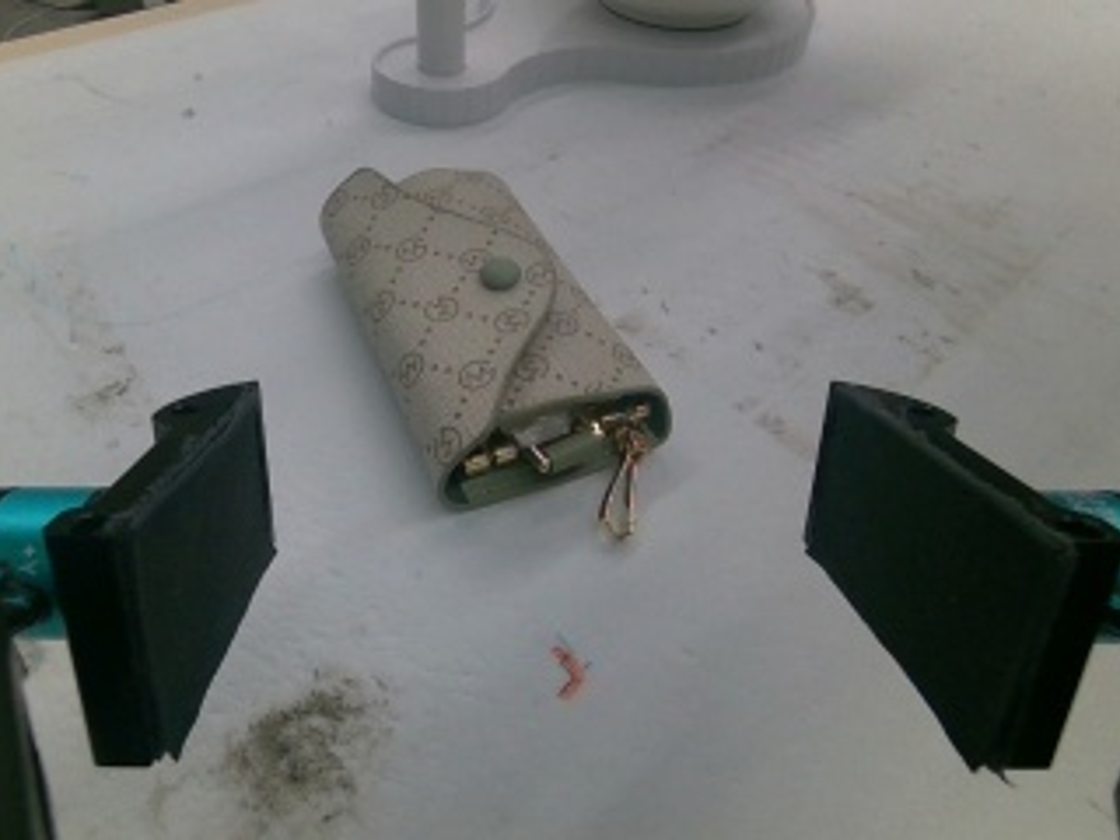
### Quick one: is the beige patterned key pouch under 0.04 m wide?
Nope.

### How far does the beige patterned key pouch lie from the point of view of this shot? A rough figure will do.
0.17 m.

